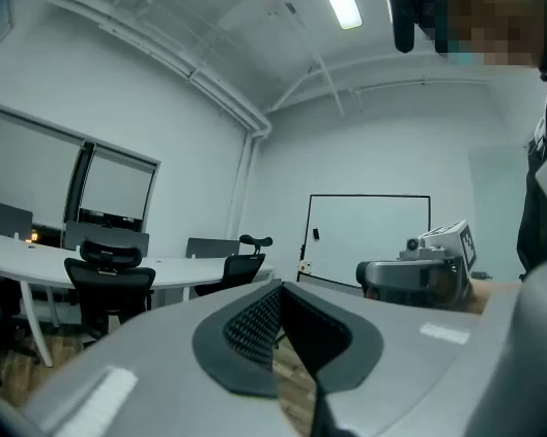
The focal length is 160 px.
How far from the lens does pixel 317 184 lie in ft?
6.601

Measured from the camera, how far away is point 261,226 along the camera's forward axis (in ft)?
7.875

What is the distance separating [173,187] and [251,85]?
215.0 cm

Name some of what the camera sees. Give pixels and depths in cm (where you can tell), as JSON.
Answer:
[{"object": "whiteboard", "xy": [369, 238], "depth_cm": 135.7}, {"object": "table", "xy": [182, 269], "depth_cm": 139.0}, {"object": "office chair", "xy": [110, 280]}]

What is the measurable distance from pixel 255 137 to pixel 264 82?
984 millimetres

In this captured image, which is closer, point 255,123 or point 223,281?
point 223,281

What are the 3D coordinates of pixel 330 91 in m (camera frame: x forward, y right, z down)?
(1.847, 0.861, -1.914)

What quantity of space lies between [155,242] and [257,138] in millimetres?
2226

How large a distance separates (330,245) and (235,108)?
214.8 cm

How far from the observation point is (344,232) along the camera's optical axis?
1.501 metres

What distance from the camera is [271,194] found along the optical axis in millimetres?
2383

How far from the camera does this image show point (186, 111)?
1.576 metres

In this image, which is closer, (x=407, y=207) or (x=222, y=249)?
(x=407, y=207)

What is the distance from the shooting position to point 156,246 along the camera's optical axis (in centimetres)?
151.8

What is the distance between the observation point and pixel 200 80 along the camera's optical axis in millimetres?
1361

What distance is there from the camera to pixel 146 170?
4.878ft

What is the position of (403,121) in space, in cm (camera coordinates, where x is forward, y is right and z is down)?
(142.6, 167.7, -122.7)

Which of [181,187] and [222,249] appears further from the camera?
[222,249]
